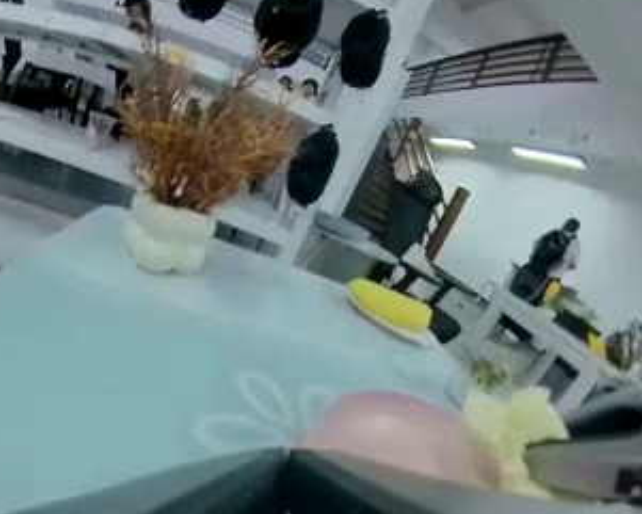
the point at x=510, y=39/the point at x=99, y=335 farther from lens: point at x=510, y=39
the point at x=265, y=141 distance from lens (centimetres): 33.3
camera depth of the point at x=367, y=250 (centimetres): 120.5
